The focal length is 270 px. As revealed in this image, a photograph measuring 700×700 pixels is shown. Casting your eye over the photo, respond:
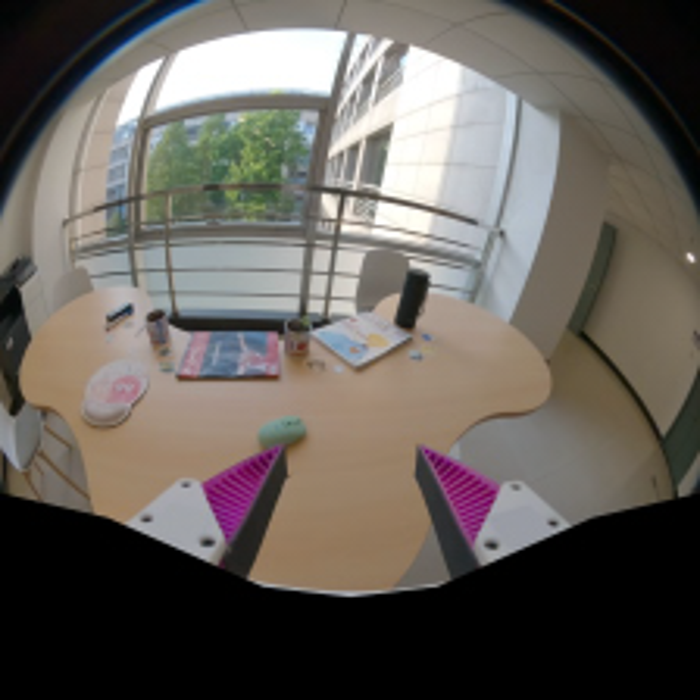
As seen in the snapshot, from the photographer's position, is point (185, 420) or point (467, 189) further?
point (467, 189)

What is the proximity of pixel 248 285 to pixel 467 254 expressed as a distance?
6.210ft

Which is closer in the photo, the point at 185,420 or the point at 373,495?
the point at 373,495

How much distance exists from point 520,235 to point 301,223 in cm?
173.0

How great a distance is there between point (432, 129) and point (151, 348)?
2.758m

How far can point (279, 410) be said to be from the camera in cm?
58.1

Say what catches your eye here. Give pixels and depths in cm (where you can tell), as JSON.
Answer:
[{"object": "dark speaker", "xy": [410, 301], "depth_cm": 92.2}, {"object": "wooden worktop", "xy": [345, 470], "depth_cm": 48.9}, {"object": "book", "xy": [229, 354], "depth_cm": 69.3}, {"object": "large window", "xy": [235, 173]}]

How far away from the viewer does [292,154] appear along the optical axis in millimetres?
1498

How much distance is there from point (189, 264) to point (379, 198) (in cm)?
150.1

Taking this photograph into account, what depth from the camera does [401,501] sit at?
445 mm

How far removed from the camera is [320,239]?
1.885 m

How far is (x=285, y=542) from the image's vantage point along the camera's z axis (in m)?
0.349

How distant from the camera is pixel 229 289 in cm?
197.4

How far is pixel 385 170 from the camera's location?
184.5 centimetres

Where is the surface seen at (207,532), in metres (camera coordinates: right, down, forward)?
(-0.047, 0.061, 0.065)

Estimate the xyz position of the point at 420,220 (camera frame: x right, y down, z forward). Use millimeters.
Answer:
(551, -1016, 1944)

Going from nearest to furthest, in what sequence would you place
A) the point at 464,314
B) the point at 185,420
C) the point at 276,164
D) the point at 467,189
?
1. the point at 185,420
2. the point at 464,314
3. the point at 276,164
4. the point at 467,189

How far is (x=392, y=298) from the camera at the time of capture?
1190 millimetres
